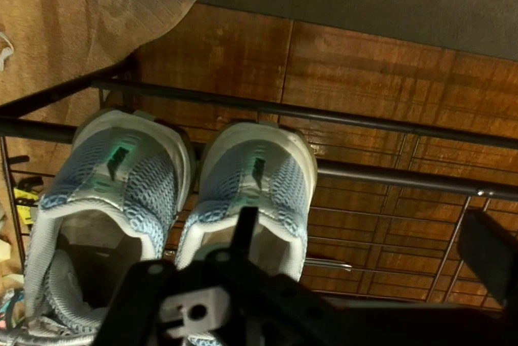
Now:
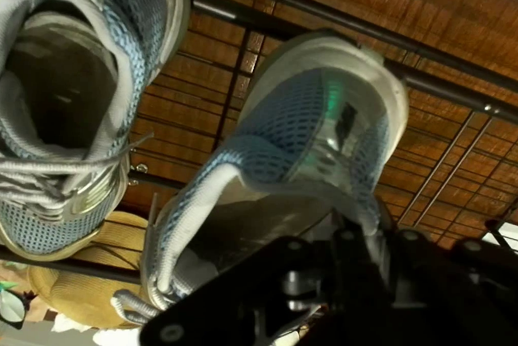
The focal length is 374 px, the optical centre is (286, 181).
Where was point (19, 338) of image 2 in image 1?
out of view
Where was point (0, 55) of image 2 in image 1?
[51, 246]
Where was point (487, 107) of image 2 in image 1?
[480, 192]
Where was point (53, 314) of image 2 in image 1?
out of view
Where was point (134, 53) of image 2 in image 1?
[151, 230]
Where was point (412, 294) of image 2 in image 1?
on the gripper
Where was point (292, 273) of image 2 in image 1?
on the gripper
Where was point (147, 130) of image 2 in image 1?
hidden
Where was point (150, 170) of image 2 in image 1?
hidden
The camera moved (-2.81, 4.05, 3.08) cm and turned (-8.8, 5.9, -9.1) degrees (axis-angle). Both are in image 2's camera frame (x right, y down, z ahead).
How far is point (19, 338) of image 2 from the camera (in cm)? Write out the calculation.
Same point in image 1: out of view, so can't triangulate
Depth ≈ 168.7 cm
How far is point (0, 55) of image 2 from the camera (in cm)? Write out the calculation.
Same point in image 1: (51, 246)
Lens distortion: small
Without the rotation = (51, 246) rotated by (8.8, -5.9, 9.1) degrees = (-8, 147)
Shift in y = 147 − 55 = 92 px
Pixels from centre = 147 − 181 = -34 px
Depth = (focal length × move down − pixels from centre × move ahead) ÷ shift = (374 × 4.05 − (-34) × 3.08) ÷ 92 = (1514.7 − (-104.72)) ÷ 92 = 1619.42 ÷ 92 = 17.6 cm
